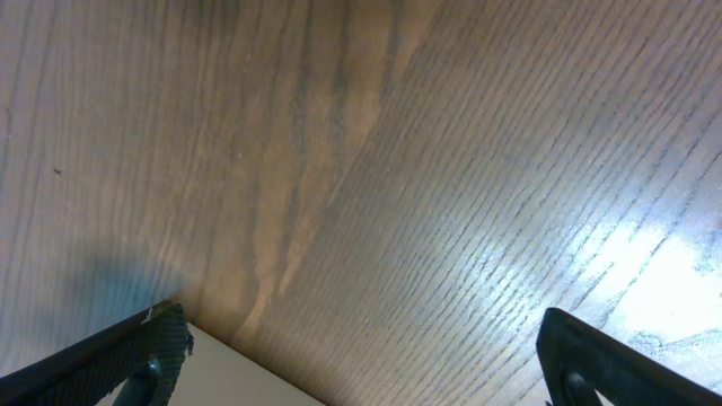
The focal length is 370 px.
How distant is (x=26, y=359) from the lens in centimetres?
33.7

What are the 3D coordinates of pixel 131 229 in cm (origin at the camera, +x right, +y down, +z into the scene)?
(-15.7, 1.9, 25.2)

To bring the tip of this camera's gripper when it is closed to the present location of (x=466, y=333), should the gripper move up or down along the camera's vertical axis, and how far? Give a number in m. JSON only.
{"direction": "down", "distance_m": 0.044}

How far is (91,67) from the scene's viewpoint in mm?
215

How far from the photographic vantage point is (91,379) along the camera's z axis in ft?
0.22

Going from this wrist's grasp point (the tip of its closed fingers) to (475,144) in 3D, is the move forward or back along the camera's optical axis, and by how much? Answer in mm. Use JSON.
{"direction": "forward", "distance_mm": 86}

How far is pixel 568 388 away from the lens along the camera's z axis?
8.2cm

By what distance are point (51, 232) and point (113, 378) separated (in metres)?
0.27

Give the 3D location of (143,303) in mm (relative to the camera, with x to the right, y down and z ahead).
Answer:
(-162, 78, 275)

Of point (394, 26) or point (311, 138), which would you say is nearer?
point (394, 26)

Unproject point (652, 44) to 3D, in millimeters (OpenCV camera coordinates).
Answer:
(123, -65, 151)

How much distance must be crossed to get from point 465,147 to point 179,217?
0.18 m

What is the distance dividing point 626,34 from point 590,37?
1.3cm

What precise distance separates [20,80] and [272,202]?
18.1 centimetres

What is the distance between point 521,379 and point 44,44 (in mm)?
352

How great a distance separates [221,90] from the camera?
0.662 ft

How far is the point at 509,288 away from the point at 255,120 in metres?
0.17

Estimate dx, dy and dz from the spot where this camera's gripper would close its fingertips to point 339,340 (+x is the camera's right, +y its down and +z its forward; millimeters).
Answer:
(-12, 57, 149)

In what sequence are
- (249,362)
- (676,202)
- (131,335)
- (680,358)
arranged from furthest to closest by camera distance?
(249,362) → (680,358) → (676,202) → (131,335)

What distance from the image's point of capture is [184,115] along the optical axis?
21.2cm

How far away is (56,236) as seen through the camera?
0.27 metres

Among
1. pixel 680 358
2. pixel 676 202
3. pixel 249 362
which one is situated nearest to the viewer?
pixel 676 202

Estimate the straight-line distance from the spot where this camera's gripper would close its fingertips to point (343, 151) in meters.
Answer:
0.12

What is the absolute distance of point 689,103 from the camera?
155 millimetres

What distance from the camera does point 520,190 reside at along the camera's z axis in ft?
0.60

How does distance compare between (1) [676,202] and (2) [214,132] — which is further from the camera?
(2) [214,132]

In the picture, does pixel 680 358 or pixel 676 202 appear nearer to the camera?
pixel 676 202
